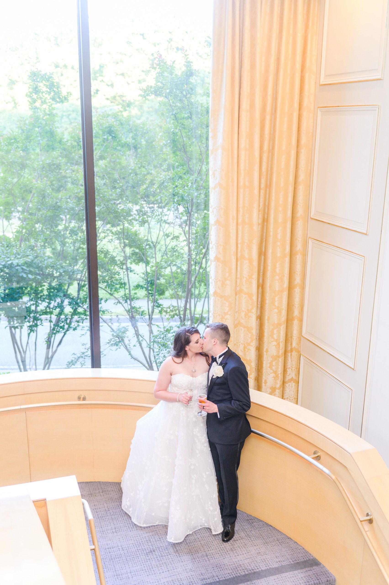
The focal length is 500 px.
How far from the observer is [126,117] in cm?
441

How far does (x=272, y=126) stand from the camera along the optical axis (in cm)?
441

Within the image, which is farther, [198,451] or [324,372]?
[324,372]

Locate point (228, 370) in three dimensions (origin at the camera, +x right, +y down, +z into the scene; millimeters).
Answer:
(237, 536, 3449)

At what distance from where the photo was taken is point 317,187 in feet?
14.5

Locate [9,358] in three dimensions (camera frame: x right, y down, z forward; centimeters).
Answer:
(-170, 61, 461)

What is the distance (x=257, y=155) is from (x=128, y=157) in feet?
3.76

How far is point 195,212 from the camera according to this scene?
4.73m

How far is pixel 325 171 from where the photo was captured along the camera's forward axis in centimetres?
426

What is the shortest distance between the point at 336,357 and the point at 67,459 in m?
2.40

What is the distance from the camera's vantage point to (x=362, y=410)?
150 inches

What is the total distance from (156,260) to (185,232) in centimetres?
38

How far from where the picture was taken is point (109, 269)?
4.67 m

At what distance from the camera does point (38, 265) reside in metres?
4.49

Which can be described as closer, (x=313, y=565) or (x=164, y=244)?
(x=313, y=565)

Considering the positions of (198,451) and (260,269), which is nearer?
(198,451)

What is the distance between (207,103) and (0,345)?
288 centimetres

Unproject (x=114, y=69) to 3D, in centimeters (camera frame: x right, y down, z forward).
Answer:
(-69, -192, 431)

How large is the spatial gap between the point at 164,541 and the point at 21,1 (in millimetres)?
4318

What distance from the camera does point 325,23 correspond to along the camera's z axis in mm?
4156

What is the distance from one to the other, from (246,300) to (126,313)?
1.15m
